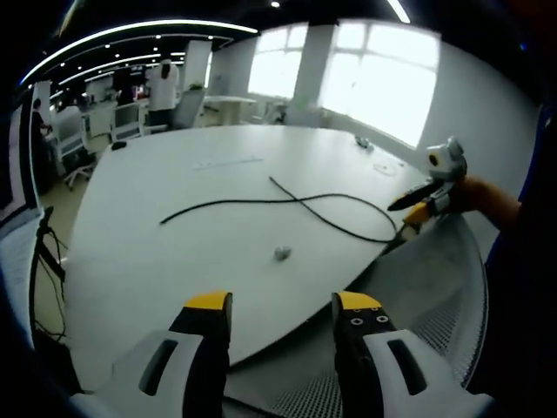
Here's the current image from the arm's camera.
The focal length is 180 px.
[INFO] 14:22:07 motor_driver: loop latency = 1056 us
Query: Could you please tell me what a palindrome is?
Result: A palindrome is a word or phrase that reads the same forwards and backwards, such as "level".
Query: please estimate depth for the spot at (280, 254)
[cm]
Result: 36.0 cm
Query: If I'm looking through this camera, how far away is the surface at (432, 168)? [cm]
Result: 26.1 cm
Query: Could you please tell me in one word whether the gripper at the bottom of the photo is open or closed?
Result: Open
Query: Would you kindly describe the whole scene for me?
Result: This is a wide-angle view over a large white table in an office-like room, with a dark cord lying in a loop and a small greyish object near it. Another gripper with orange parts reaches in from the right, next to a grey mesh container. Bright windows, chairs and a few people can be seen in the background.
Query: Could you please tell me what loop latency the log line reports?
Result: The log line reports a loop latency of 1056 us.
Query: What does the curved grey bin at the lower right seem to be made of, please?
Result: Perforated or mesh metal, it seems
